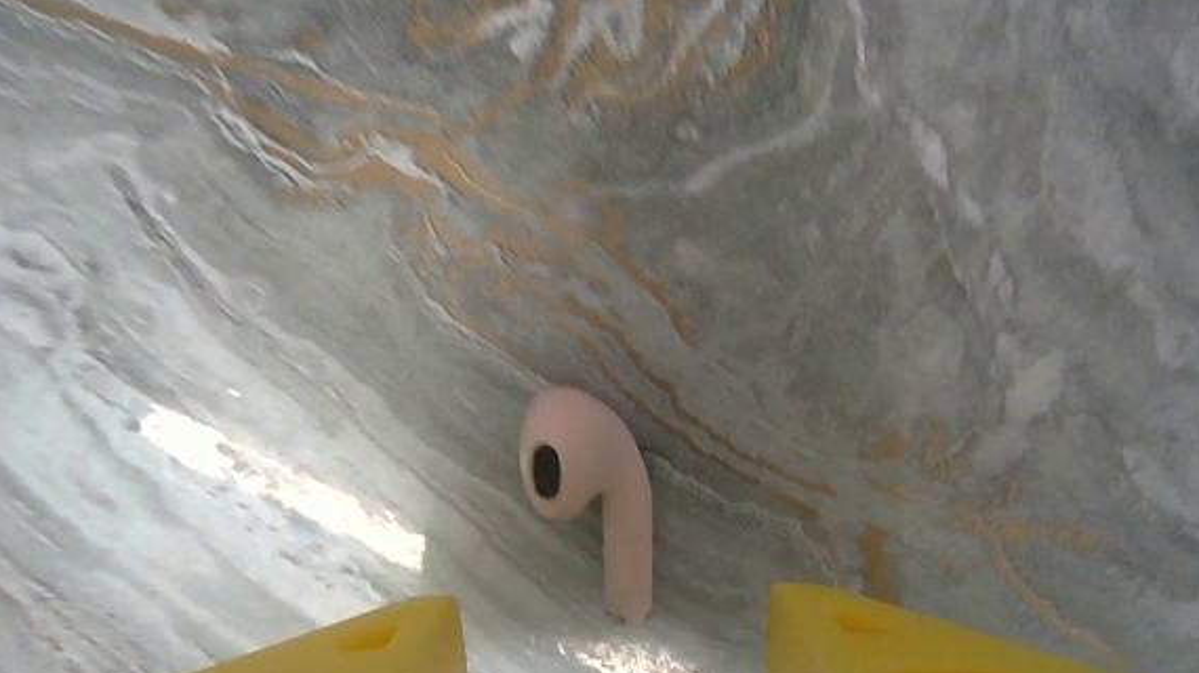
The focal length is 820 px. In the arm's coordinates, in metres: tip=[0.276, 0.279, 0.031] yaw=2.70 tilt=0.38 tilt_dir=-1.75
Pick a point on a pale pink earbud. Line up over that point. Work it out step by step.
Pale pink earbud: pixel (581, 457)
Spot straight below the gripper: (623, 582)
Gap right in the image ~ -0.003 m
Gap up in the image ~ 0.018 m
Image right, in the arm's axes = (cos(yaw), sin(yaw)) = (cos(2.70), sin(2.70)) = (-0.904, 0.427)
Image up, in the arm's axes = (-sin(yaw), cos(yaw)) = (-0.427, -0.904)
Move = gap right * image right + gap up * image up = -0.003 * (-0.904, 0.427) + 0.018 * (-0.427, -0.904) = (-0.005, -0.018) m
New position = tip + move = (0.276, 0.279) + (-0.005, -0.018) = (0.271, 0.261) m
Length of the move = sqrt((-0.005)**2 + (-0.018)**2) = 0.019 m
Lined up to begin with (within 0.02 m)? 0.019 < 0.02, so yes
